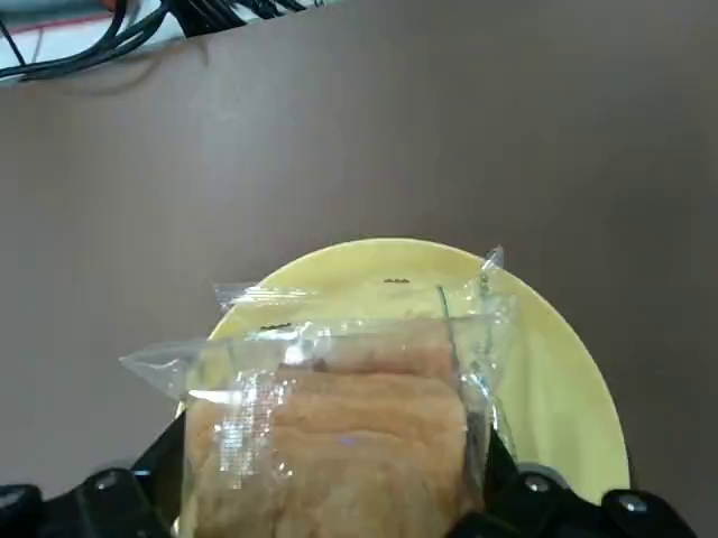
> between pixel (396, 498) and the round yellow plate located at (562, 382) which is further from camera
the round yellow plate located at (562, 382)
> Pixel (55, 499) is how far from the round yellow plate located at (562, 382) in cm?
17.5 cm
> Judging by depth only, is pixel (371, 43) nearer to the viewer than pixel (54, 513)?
no
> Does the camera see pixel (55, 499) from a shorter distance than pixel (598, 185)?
yes
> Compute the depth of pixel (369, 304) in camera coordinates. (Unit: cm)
20.1 cm
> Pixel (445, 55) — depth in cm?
23.4 cm
